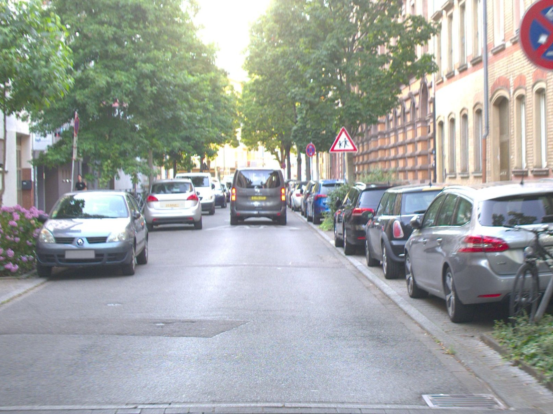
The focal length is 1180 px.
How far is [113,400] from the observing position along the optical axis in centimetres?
870

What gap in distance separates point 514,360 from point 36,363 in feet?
13.8

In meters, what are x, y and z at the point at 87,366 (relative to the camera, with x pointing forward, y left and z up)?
(10.24, 1.63, -1.37)

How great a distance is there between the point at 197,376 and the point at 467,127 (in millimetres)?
30431

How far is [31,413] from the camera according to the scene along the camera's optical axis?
8.04m

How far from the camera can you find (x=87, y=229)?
19.4 metres

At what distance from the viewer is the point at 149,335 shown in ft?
40.1

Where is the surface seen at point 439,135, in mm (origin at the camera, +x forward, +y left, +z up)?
(47054, -6466, 2821)

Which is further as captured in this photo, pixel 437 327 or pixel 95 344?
pixel 437 327

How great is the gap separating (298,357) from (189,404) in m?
2.38

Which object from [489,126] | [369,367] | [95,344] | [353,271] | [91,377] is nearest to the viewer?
[91,377]

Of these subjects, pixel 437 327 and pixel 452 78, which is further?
pixel 452 78

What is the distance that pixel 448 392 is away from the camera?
352 inches

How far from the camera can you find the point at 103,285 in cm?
1810

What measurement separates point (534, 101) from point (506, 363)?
20842 millimetres

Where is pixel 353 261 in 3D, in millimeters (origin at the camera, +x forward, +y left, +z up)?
(22269, -1439, -1015)

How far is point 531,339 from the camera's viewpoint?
1019cm

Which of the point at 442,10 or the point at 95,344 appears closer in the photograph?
the point at 95,344

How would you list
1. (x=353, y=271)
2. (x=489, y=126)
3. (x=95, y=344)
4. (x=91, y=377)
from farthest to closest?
(x=489, y=126) → (x=353, y=271) → (x=95, y=344) → (x=91, y=377)

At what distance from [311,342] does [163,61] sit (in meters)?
25.6

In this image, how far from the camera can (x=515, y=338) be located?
10.7 metres

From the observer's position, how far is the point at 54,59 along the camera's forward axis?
809 inches

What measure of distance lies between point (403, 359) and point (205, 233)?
884 inches
